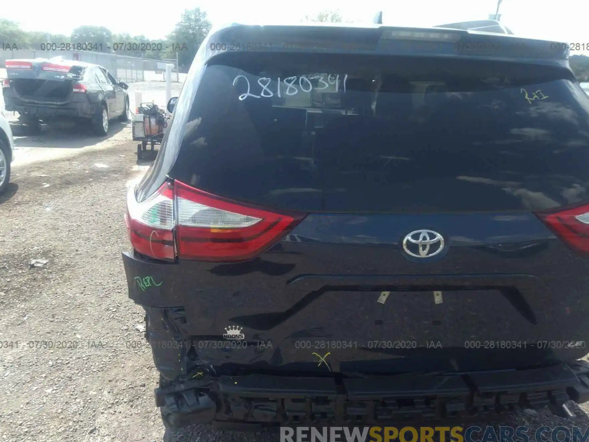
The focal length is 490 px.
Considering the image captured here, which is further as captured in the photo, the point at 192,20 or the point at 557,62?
the point at 192,20

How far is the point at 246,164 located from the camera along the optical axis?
1.81 m

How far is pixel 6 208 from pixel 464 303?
6115mm

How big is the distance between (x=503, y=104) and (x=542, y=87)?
0.20m

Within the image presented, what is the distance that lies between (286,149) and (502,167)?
0.83 meters

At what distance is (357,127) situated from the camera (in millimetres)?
1896

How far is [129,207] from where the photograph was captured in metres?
2.11

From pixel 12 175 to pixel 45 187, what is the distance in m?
1.06

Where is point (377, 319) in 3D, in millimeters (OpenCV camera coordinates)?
(323, 384, 1911)

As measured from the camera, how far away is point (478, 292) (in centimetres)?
189

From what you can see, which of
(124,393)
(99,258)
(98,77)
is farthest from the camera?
(98,77)

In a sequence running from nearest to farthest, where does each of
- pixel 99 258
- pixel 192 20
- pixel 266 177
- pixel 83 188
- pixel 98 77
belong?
pixel 266 177 < pixel 99 258 < pixel 83 188 < pixel 98 77 < pixel 192 20

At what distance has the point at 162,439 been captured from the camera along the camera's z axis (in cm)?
255

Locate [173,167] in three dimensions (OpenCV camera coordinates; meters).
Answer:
(-0.46, -0.20, 1.85)

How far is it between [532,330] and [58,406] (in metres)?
2.52

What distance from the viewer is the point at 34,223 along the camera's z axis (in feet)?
18.7

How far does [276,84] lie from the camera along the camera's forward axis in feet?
6.20

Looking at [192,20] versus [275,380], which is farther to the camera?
[192,20]

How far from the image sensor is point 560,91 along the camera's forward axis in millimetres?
2017

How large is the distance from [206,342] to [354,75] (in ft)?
3.98

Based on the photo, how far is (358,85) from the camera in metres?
1.93

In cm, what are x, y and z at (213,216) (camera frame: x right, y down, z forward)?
(-30, -2, 179)

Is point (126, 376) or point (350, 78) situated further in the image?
point (126, 376)
